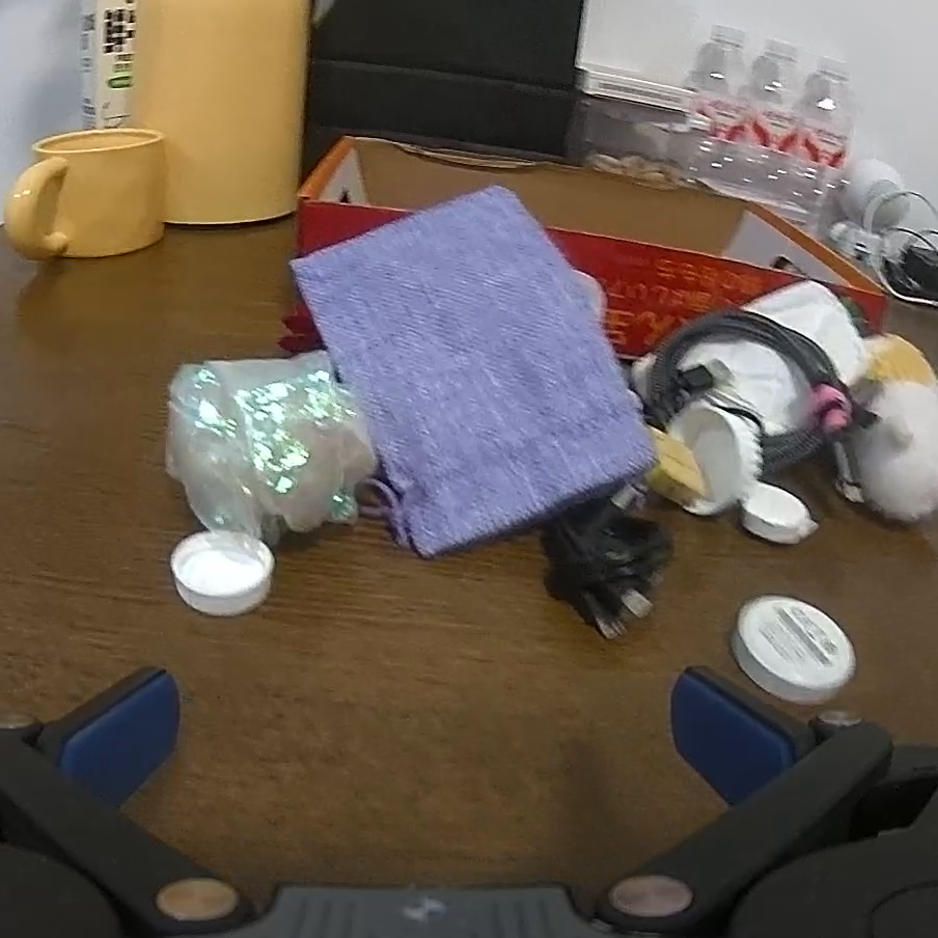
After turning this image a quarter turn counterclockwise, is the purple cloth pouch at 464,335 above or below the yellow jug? Above.
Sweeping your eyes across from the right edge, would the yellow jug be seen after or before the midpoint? After.
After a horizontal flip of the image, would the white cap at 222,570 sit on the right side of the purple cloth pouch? Yes.
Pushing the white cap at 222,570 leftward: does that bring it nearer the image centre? No.
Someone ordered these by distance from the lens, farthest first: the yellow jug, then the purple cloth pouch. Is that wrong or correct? Correct.
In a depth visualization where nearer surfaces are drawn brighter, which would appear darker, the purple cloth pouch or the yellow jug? The yellow jug.
